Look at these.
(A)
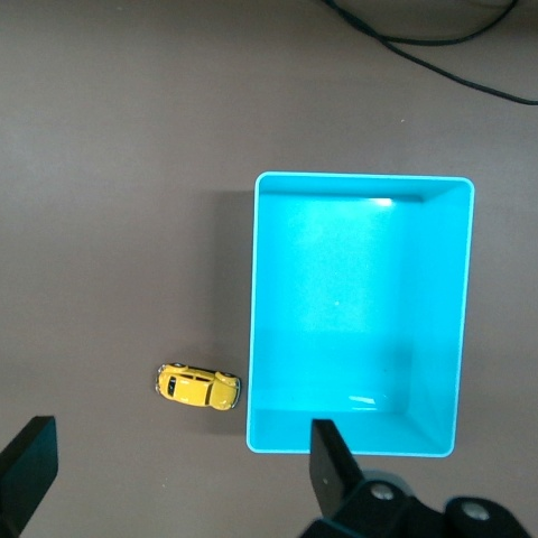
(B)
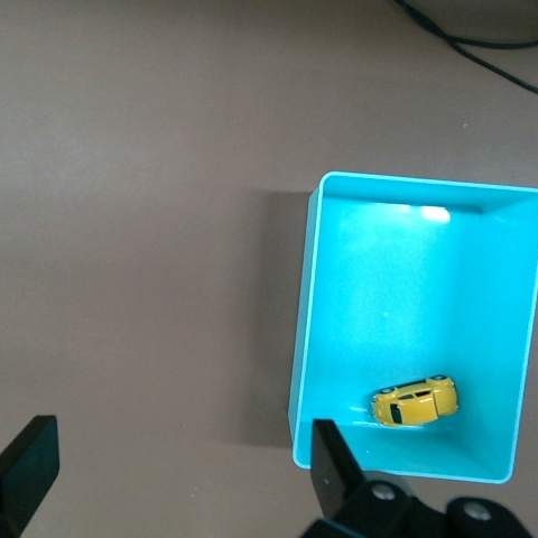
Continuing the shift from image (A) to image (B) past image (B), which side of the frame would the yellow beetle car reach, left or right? right
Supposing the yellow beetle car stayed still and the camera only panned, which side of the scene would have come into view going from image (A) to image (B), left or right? left
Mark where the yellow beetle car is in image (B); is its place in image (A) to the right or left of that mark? left
